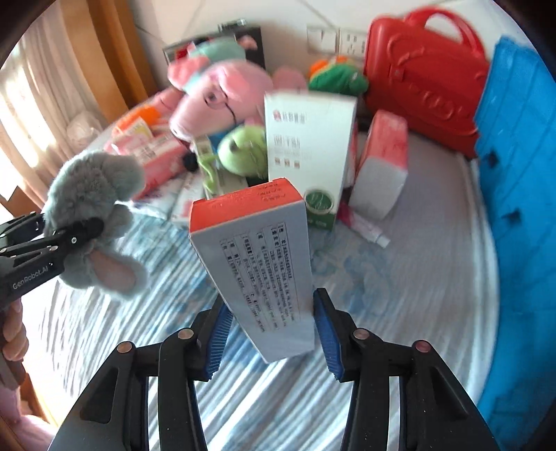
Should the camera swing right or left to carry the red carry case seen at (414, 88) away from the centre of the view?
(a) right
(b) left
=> b
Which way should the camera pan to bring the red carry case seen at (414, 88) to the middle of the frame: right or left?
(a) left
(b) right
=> b
